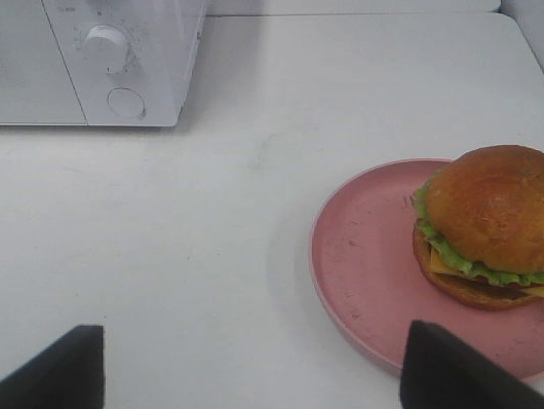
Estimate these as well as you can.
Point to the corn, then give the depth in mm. No corn in view
Is 500 mm more than the distance from the fingertips to the pink plate @ (365, 266)? Yes or no? Yes
